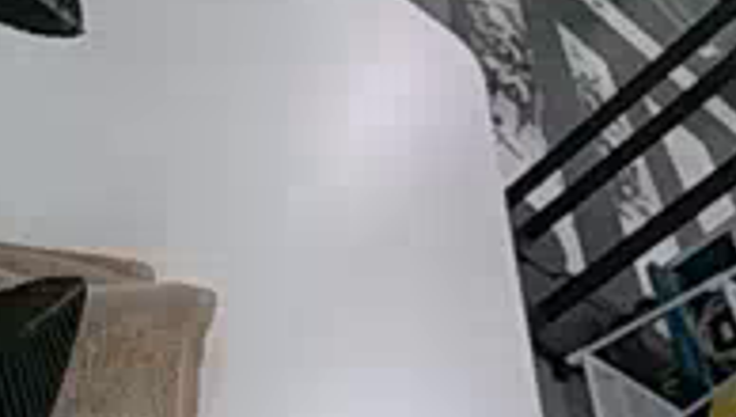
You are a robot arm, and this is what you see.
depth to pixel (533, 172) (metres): 2.051
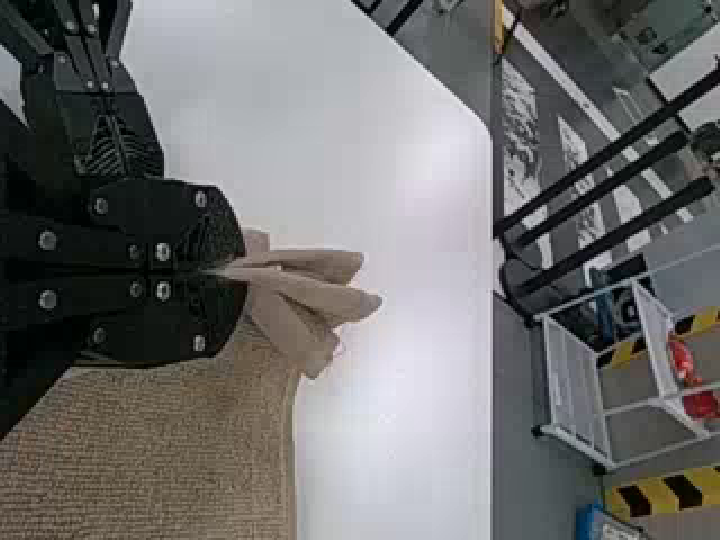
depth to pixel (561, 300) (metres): 2.320
